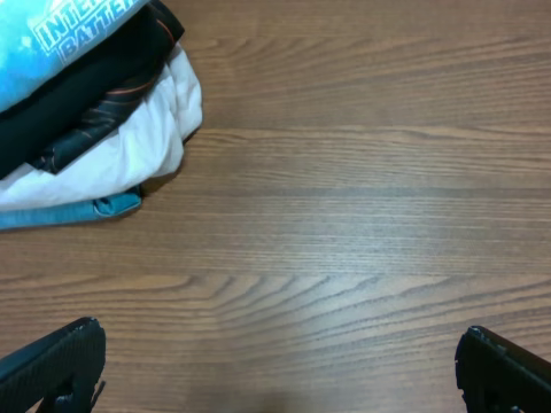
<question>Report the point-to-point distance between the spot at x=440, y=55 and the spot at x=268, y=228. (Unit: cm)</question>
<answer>28.9</answer>
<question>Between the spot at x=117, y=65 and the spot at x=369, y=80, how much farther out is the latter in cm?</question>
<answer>10.3</answer>
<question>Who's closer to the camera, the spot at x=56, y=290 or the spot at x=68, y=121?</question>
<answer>spot at x=68, y=121</answer>
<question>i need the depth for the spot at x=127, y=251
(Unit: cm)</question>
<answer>37.7</answer>
